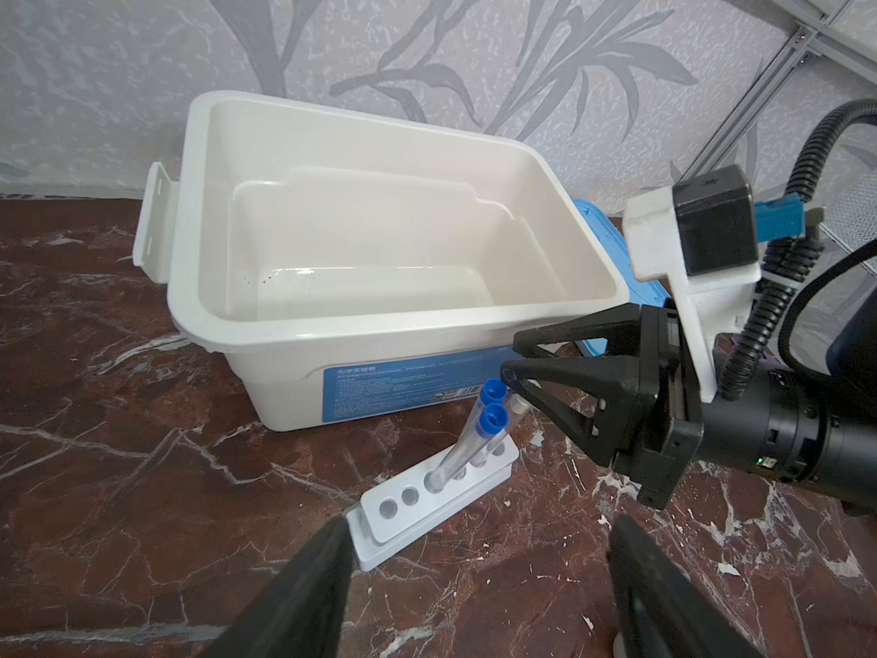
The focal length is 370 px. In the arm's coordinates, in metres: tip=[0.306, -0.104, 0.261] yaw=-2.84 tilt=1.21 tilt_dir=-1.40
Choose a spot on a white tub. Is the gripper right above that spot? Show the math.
White tub: at (349, 243)
Going straight down, the gripper lands at: (368, 630)
Gap right in the image ≈ -0.090 m
Gap up in the image ≈ 0.331 m
Image right, in the arm's axes = (cos(yaw), sin(yaw)) = (cos(-2.84), sin(-2.84)) = (-0.955, -0.297)
Image up, in the arm's axes = (-sin(yaw), cos(yaw)) = (0.297, -0.955)
Move = gap right × image right + gap up × image up = -0.090 × (-0.955, -0.297) + 0.331 × (0.297, -0.955) = (0.184, -0.289) m
New position = tip + move = (0.306, -0.104) + (0.184, -0.289) = (0.490, -0.393) m
Length of the move = √(0.184² + (-0.289)²) = 0.343 m
Lined up (within 0.02 m)? 0.343 ≥ 0.02, so no
